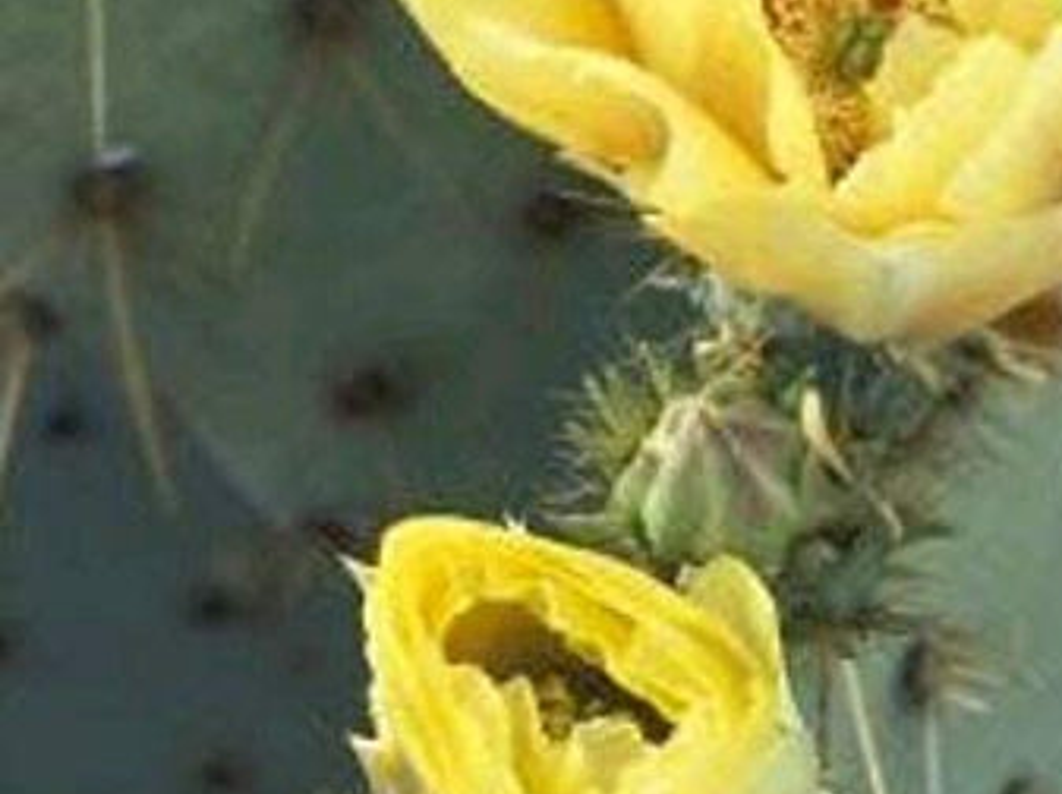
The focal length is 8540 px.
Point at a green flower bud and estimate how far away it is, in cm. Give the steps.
Position in the image: (723, 483)
Edges: (612, 489), (833, 483)
Span in the image = √((833 - 612)² + (489 - 483)²) = 221 px
Physical span ≈ 2.0 cm
Depth = focal length × physical span / span in the image = 8540 × 2.0 / 221 = 77.3 cm
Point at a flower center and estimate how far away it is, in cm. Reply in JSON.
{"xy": [849, 36], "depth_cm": 77.9}
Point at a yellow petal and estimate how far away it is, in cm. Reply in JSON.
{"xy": [887, 266], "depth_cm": 75.7}
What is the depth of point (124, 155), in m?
0.949
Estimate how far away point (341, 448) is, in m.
0.988
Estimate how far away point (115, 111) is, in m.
0.946
